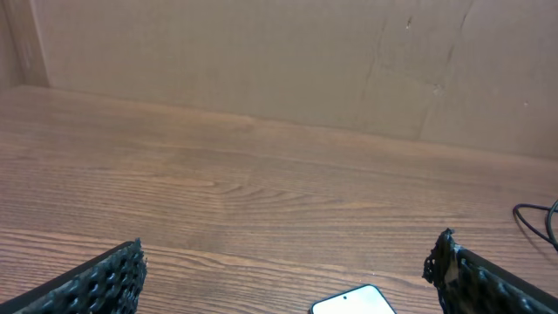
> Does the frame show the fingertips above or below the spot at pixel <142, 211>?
below
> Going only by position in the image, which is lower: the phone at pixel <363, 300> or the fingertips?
the phone at pixel <363, 300>
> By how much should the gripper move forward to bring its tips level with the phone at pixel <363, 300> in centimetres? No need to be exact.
11 cm
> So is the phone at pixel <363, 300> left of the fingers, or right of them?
right
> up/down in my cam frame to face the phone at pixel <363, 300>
down
